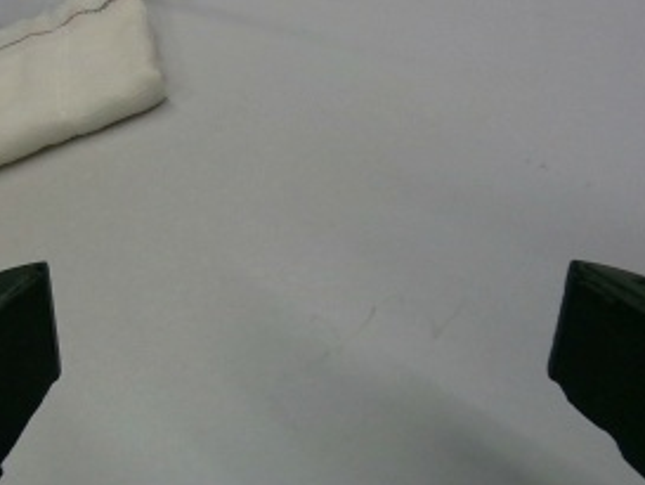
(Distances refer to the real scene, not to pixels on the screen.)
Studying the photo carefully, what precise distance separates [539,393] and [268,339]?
2.83 inches

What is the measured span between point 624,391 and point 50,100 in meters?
0.238

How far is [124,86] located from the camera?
0.752 ft

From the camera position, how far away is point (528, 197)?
0.575 feet

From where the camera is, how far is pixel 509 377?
0.453ft

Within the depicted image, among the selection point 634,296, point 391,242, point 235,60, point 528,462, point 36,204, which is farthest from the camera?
point 235,60

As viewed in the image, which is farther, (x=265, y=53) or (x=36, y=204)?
(x=265, y=53)

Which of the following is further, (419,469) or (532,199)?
(532,199)

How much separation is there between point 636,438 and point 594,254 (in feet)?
0.292

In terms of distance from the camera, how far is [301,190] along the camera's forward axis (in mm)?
189

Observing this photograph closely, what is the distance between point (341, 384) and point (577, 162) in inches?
4.37

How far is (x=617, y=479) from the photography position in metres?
0.121

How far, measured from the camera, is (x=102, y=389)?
14.5cm

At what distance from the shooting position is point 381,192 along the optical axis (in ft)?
0.603

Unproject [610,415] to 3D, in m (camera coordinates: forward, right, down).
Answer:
(0.084, 0.043, 0.026)

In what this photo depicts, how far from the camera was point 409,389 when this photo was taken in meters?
0.138

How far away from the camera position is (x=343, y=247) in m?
0.170

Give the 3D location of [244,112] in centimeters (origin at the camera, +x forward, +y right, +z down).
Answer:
(22.3, -3.5, -5.7)

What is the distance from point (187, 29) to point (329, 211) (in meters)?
0.164

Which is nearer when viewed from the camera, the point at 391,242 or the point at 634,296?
the point at 634,296

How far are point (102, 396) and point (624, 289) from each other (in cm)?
13.1

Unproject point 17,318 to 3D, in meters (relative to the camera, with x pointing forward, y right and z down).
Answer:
(0.072, -0.046, 0.012)

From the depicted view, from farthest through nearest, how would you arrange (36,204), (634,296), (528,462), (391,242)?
(36,204), (391,242), (528,462), (634,296)
